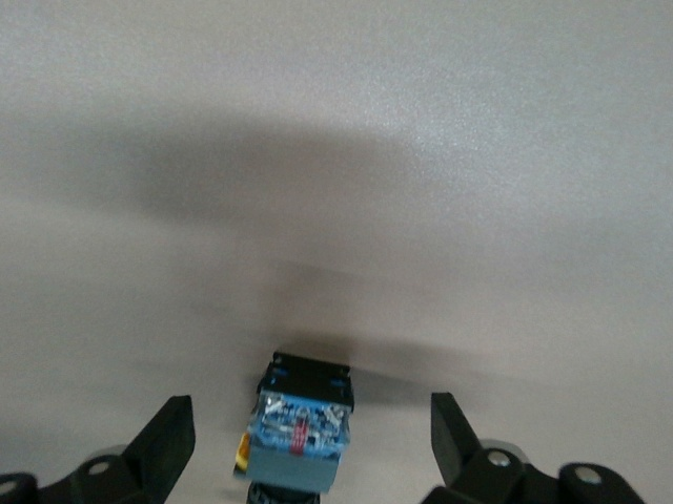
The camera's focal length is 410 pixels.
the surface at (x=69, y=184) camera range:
5.8 in.
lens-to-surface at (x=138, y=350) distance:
6.4 in.
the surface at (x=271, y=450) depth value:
5.4 in.
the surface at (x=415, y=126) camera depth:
5.5 in.
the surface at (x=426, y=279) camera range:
6.0 in.
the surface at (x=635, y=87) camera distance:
5.3 in.
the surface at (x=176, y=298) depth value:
6.2 in.
